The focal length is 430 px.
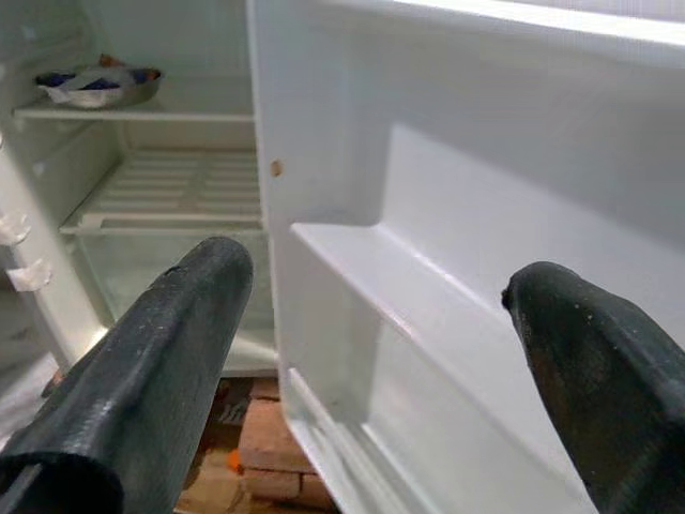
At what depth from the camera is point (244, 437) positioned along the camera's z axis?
675 millimetres

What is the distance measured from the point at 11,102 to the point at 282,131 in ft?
1.38

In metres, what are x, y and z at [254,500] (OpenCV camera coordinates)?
(-0.154, 0.434, 0.756)

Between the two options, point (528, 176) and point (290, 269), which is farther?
point (290, 269)

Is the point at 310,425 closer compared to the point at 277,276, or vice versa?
the point at 277,276

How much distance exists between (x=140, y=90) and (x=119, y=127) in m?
0.29

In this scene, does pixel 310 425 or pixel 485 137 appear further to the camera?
pixel 310 425

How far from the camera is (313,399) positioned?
1.649 ft

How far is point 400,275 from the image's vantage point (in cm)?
34.2

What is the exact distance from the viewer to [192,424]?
0.07 meters

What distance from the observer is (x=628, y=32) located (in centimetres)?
15.4

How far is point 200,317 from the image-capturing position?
74 millimetres

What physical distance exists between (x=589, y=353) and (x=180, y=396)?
0.220 ft

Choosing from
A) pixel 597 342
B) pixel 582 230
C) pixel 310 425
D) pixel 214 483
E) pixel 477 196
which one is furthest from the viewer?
pixel 214 483

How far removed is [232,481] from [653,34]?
0.89 metres

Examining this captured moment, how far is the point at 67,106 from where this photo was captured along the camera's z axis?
55.9cm

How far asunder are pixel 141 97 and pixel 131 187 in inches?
7.13

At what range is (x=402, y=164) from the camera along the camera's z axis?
35.2 cm

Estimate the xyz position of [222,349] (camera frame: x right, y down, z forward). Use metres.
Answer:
(-0.024, 0.019, 0.087)

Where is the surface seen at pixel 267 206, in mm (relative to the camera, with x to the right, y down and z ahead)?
(-68, -43, 394)

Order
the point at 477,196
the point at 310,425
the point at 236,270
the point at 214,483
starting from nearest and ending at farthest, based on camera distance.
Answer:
the point at 236,270 < the point at 477,196 < the point at 310,425 < the point at 214,483

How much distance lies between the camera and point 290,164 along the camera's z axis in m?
0.37
